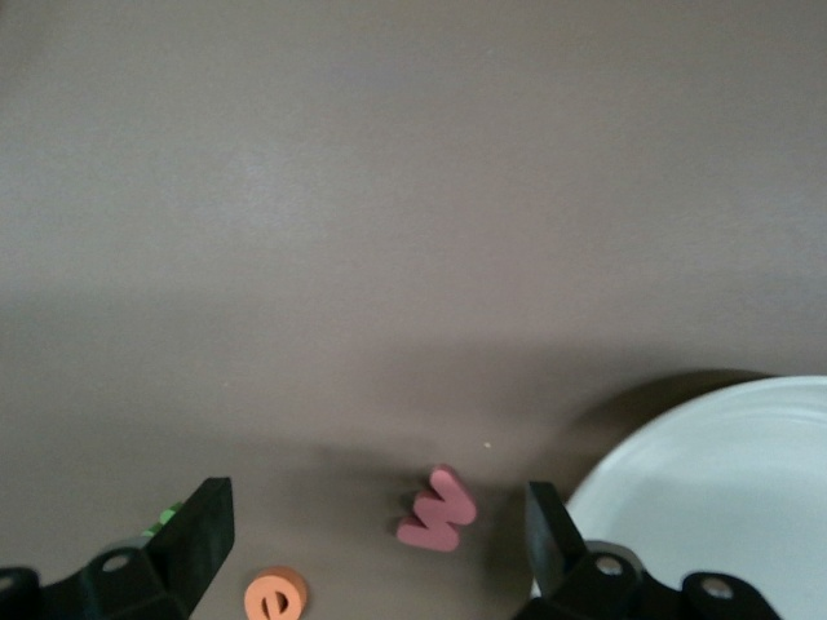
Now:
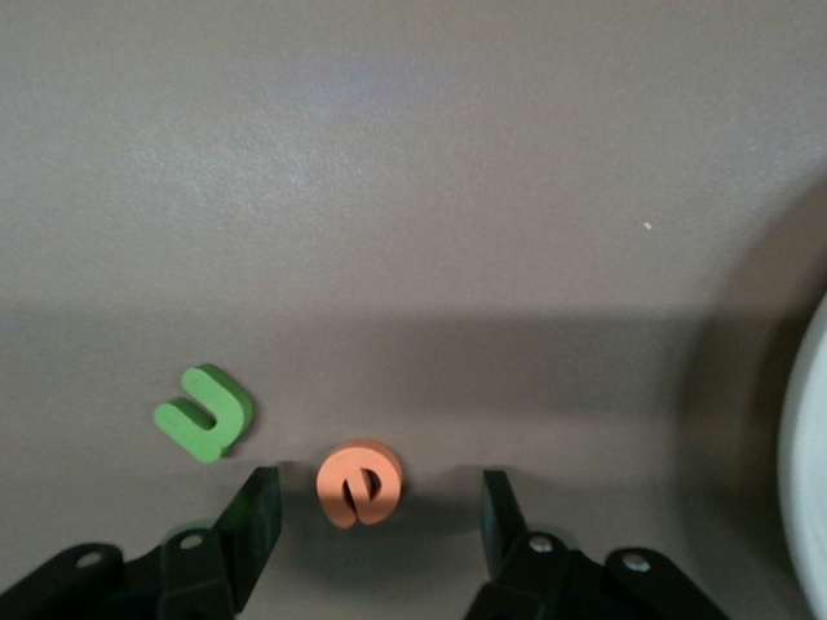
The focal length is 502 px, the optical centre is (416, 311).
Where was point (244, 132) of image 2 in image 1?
[217, 347]
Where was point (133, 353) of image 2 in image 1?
[129, 486]
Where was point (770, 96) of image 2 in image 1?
[577, 361]
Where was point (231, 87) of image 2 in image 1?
[211, 316]
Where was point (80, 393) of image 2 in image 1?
[89, 509]
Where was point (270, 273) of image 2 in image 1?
[227, 443]
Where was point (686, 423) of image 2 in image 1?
[507, 580]
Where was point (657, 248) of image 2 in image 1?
[493, 456]
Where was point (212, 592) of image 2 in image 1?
on the gripper
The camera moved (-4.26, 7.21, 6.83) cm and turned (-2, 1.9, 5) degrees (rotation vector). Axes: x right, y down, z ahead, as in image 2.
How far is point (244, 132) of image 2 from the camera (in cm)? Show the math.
Match in image 1: (217, 347)
Lens distortion: small
Corrected for the turn = (217, 347) rotated by (2, -1.9, -5) degrees = (201, 348)
Disparity in y = 348 - 132 = 216 px
Pixels from centre = 348 - 311 = 37 px
Depth = (focal length * move down - pixels from centre * move ahead) / disparity = (502 * 7.21 - 37 * 6.83) / 216 = (3619.42 - 252.71) / 216 = 3366.71 / 216 = 15.6 cm
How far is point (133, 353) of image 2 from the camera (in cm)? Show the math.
Match in image 1: (129, 486)
Lens distortion: small
Corrected for the turn = (129, 486) rotated by (2, -1.9, -5) degrees = (126, 495)
Disparity in y = 495 - 353 = 142 px
Pixels from centre = 495 - 311 = 184 px
Depth = (focal length * move down - pixels from centre * move ahead) / disparity = (502 * 7.21 - 184 * 6.83) / 142 = (3619.42 - 1256.72) / 142 = 2362.7 / 142 = 16.6 cm
